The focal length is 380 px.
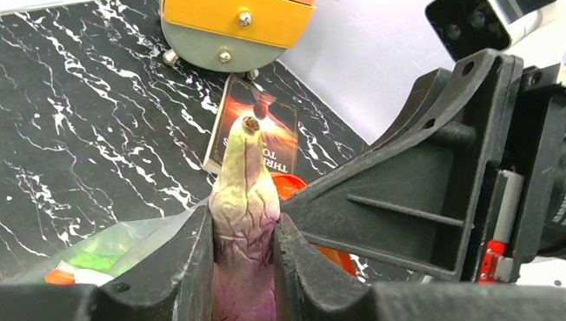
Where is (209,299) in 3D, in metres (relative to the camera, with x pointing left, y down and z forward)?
(0.022, 0.041, 0.109)

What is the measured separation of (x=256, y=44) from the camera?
2.017 ft

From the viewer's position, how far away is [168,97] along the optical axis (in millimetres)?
580

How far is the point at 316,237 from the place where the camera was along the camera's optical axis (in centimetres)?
16.2

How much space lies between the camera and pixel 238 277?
12.7 centimetres

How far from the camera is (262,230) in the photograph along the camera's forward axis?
0.12m

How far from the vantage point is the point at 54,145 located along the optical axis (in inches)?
17.35

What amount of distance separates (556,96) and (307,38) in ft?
2.20

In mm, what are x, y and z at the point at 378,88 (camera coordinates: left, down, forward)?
(-181, -138, 743)

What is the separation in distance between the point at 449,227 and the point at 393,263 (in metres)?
0.03

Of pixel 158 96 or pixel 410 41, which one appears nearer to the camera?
pixel 158 96

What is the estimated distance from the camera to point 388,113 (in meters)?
0.75

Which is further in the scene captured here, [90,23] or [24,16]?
[90,23]

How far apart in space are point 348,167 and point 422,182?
0.03 m

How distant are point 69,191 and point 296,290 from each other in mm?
421

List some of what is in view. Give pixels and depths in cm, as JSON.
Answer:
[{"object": "purple eggplant", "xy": [243, 267], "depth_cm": 12.6}]

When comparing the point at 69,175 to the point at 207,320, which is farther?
the point at 69,175

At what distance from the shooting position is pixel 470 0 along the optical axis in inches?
7.84
